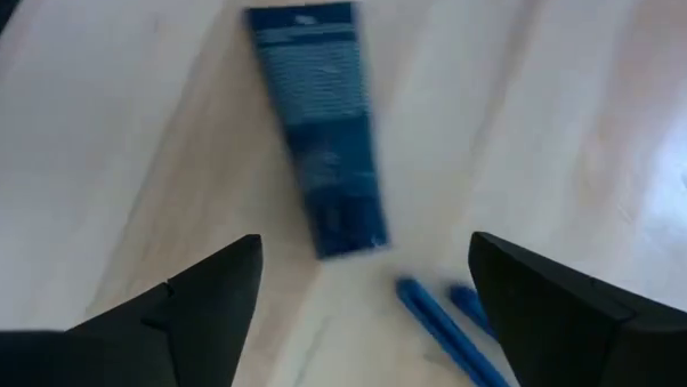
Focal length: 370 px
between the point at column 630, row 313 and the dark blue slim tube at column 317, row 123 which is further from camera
My answer is the dark blue slim tube at column 317, row 123.
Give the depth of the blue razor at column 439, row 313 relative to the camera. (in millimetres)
That's 151 millimetres.
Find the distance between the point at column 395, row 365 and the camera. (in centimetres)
Close to 15.5 centimetres.
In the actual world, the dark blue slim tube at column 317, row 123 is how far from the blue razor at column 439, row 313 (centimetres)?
About 9.0 centimetres.
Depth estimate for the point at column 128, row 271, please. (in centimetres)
That's 13.8 centimetres.
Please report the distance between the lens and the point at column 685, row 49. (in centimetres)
Depth: 18.5 centimetres.
